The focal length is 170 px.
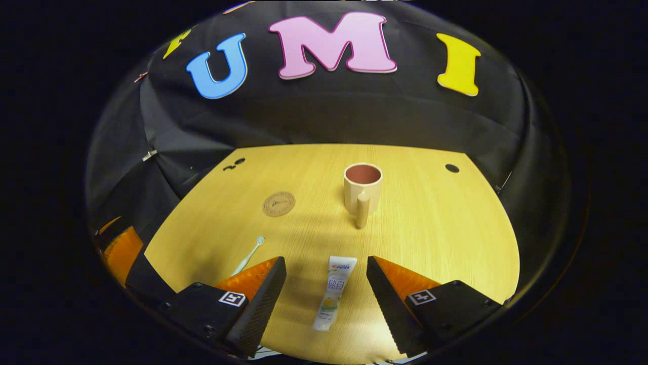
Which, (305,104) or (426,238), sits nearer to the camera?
(426,238)

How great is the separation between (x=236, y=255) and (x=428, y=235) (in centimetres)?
41.1

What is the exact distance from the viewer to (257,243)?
316mm

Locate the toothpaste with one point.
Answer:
(333, 293)

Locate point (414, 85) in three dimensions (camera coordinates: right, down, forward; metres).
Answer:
(0.284, -0.360, 0.357)

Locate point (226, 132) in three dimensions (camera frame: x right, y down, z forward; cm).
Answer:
(-47.6, -30.2, 65.3)

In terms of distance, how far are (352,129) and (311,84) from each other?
0.237 metres

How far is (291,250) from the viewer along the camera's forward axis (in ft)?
0.982

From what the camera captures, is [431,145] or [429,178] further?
[431,145]

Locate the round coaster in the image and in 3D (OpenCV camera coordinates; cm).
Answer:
[278, 204], at (-11.8, 5.0, 41.3)

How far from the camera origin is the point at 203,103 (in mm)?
491

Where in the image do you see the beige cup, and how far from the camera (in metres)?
(362, 188), 0.274 metres

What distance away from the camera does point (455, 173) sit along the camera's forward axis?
15.97 inches

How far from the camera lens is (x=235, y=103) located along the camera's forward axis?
1.664 ft

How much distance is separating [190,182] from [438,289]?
1.129 m

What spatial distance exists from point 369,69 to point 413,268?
1.891 ft

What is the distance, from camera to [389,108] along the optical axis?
0.451m

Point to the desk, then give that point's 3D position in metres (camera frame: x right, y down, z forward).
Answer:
[436, 227], at (0.239, 0.098, 0.280)

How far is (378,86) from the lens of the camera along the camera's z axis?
15.61 inches

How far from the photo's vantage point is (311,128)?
1.952 feet

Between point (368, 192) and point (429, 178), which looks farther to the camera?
point (429, 178)
